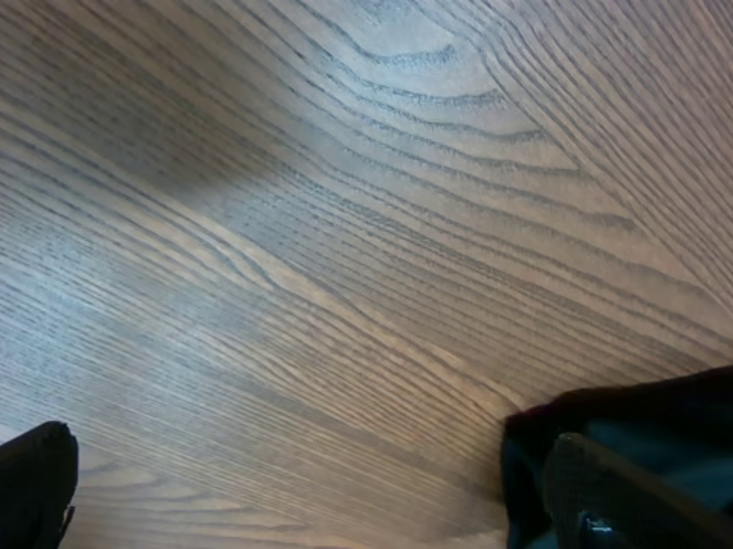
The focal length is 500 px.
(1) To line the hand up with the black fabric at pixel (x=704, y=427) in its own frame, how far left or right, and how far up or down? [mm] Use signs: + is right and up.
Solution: 253, -157
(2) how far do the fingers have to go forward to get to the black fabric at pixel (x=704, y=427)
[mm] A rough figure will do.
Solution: 173
